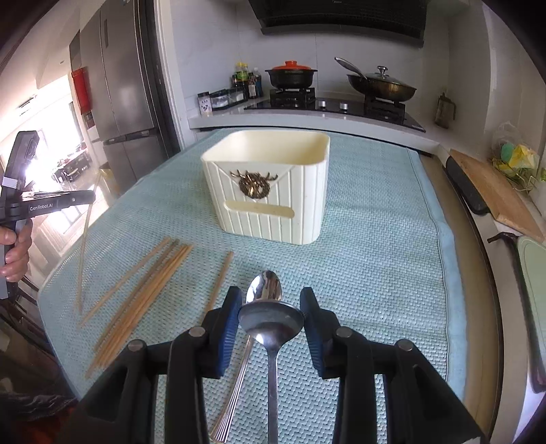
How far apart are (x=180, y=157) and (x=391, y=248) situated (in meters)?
0.638

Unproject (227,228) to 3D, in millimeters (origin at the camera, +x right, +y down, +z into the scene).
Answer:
(-66, -12, 321)

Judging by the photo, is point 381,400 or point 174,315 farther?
point 174,315

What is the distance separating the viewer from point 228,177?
0.247 m

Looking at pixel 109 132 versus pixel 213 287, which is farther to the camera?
pixel 109 132

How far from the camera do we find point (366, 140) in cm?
58.0

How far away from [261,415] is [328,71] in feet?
4.505

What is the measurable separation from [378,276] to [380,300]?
0.037 m

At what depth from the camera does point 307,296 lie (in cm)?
10.9

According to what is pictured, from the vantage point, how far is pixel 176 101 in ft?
2.323

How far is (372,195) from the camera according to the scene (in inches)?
14.82

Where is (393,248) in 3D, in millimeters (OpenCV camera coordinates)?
(188, 19, 280)

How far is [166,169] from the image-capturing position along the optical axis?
54.6 centimetres

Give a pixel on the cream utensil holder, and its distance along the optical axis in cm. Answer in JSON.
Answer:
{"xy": [270, 184], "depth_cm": 23.8}

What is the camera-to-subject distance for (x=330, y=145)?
1.832 feet

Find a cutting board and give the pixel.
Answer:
(495,188)

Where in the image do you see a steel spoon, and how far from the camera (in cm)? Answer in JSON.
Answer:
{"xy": [271, 321], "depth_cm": 10.8}

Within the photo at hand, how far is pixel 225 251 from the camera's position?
0.981ft

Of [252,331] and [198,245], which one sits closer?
[252,331]

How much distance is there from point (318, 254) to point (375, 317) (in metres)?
0.115
